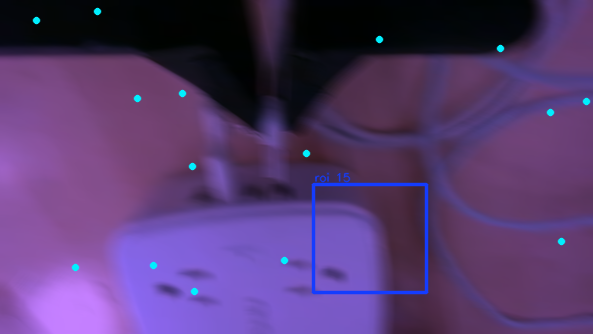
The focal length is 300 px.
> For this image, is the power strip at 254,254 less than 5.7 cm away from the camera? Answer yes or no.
No.
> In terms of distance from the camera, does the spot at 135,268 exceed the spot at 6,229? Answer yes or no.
No.
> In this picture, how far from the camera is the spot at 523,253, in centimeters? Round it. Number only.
16
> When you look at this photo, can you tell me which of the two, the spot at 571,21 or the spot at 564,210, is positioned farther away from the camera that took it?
spot at 564,210
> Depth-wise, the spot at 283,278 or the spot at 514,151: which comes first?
spot at 283,278
